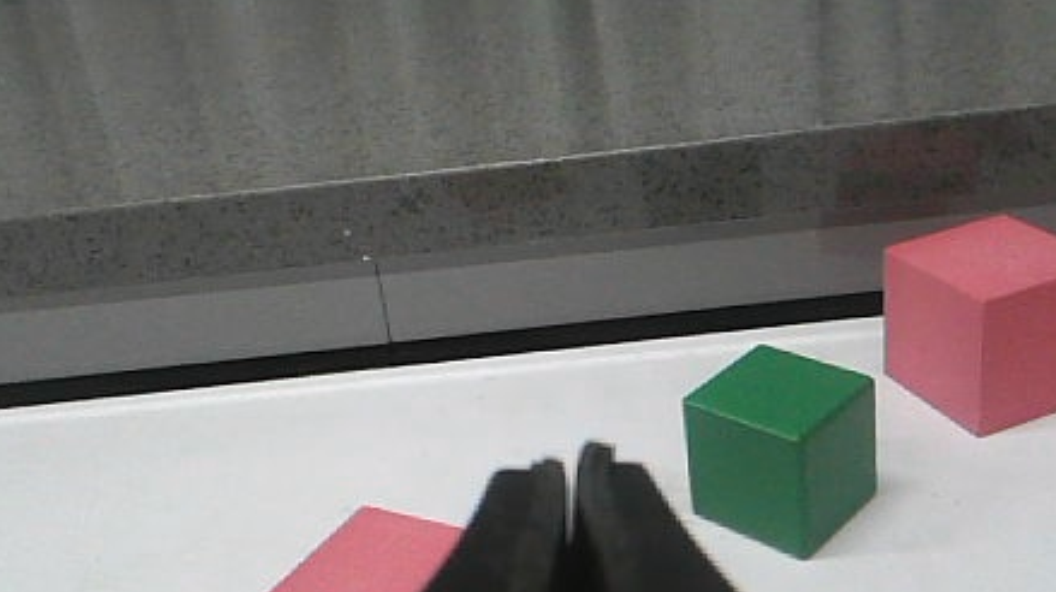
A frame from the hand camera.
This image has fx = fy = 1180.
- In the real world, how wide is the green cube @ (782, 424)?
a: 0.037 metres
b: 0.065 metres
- b
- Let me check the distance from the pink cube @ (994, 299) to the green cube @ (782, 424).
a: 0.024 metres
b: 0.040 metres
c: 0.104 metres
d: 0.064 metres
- c
